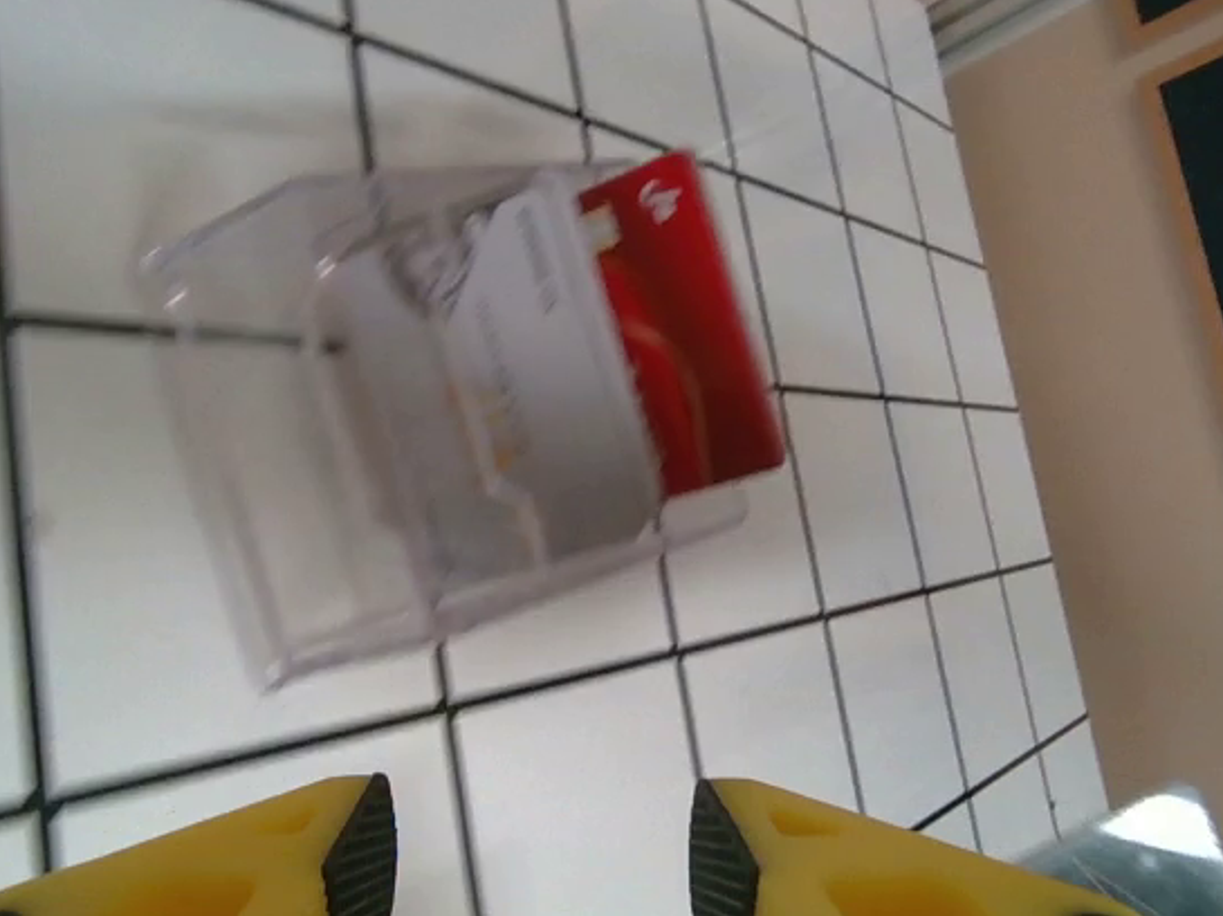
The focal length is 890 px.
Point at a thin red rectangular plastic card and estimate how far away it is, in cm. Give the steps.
Position in the image: (692, 322)
Endpoints: (639, 170), (729, 478)
Size in the image = √((729 − 639)² + (478 − 170)²) = 321 px
Actual size ≈ 8.4 cm
Distance from the camera = focal length × actual size ÷ size in the image = 890 × 8.4 ÷ 321 = 23.3 cm
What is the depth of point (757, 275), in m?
0.395
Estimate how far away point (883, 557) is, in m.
0.422
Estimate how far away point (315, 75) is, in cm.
25.3
